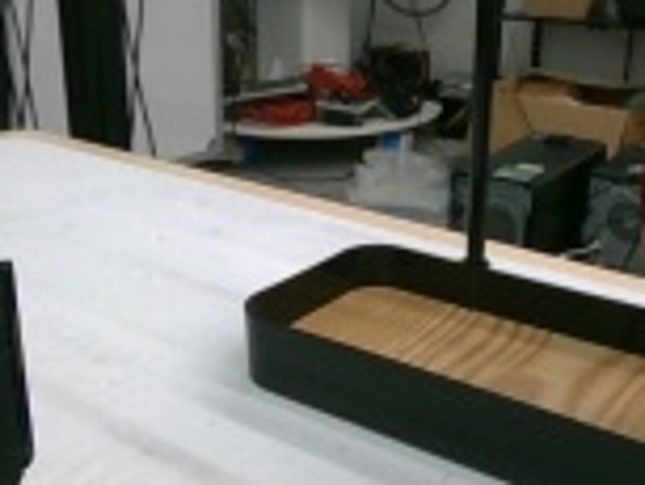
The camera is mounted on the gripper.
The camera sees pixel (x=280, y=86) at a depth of 313.8 cm.
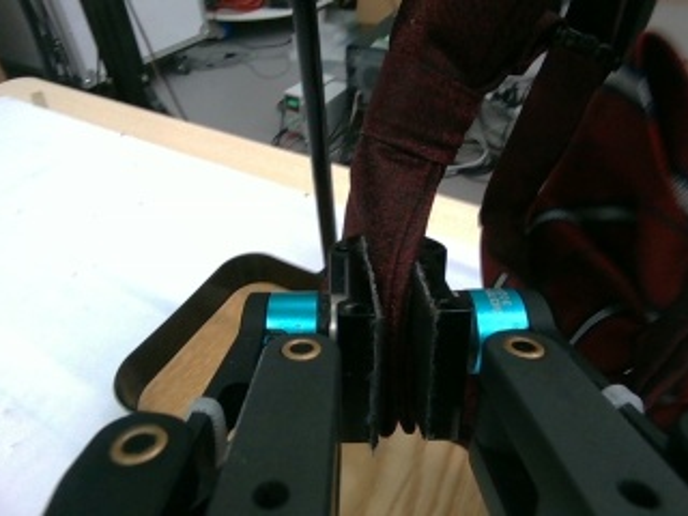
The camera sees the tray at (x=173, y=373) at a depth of 21.5 cm.
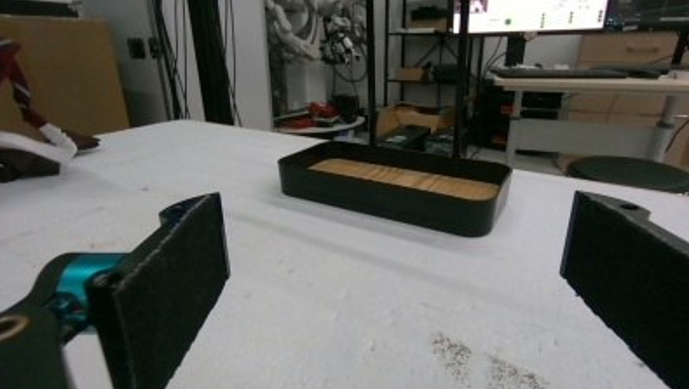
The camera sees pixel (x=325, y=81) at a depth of 331.0 cm.
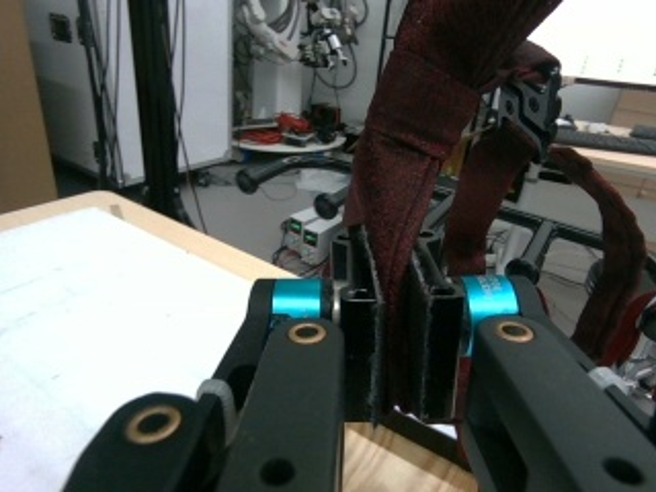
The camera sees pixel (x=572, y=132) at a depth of 130.9 cm.
